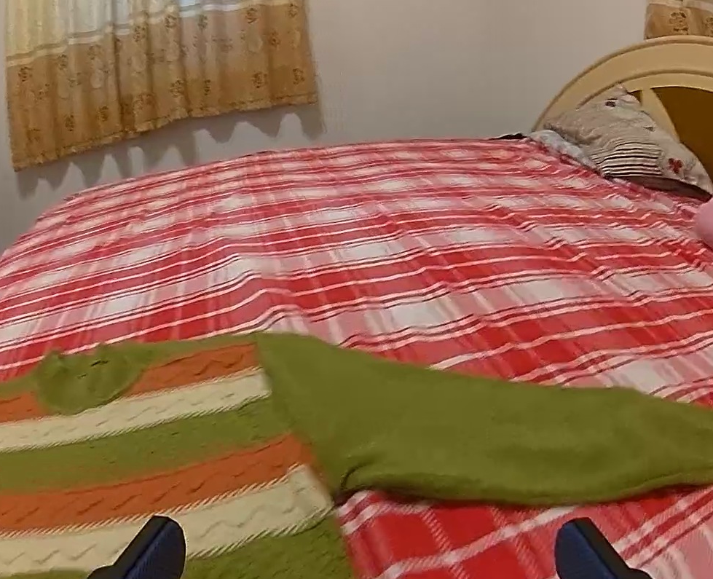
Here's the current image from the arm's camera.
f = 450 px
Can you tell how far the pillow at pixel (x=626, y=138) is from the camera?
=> 1.024 metres
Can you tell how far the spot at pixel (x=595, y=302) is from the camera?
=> 0.448 metres
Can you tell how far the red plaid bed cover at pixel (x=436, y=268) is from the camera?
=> 0.518 metres
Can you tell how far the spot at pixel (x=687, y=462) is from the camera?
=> 0.234 metres
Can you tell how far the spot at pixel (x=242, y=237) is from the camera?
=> 0.641 metres
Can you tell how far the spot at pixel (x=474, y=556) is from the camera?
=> 0.204 metres
